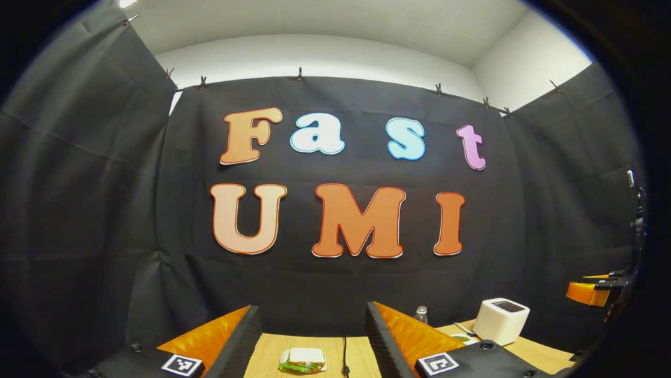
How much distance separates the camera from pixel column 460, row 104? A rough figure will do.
About 114 cm.
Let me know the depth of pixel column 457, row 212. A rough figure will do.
Approximately 90 cm.
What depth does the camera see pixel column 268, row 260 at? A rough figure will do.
That's 77 cm.
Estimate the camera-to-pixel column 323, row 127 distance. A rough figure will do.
Estimated at 97 cm.
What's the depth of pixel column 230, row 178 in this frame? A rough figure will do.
Approximately 86 cm.
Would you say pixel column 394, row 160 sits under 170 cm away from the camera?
Yes.
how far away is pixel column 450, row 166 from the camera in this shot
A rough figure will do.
97 cm or so.
